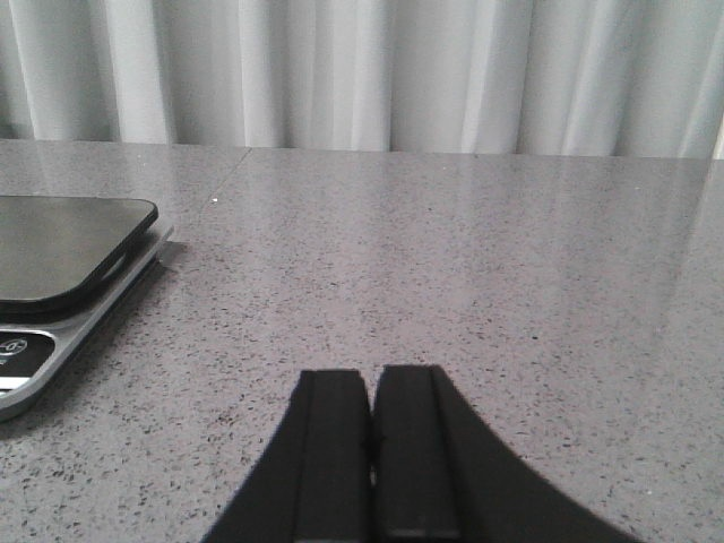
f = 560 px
Is the spot at pixel 492,139 nearer to the point the photo was taken from than the spot at pixel 669,370? Return a boolean.
false
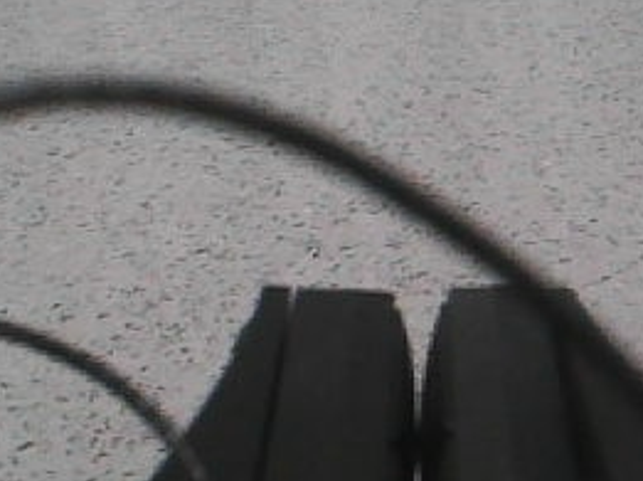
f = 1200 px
Is the spot at pixel 385,334 nearer to the point the photo was taken from than the spot at pixel 33,208? Return a boolean.
true
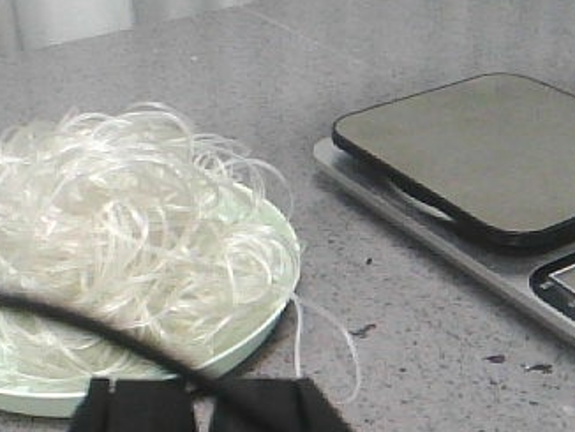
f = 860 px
Is the spot at pixel 260,39 nearer to the point the photo was taken from than the spot at pixel 164,237? Return a boolean.
false
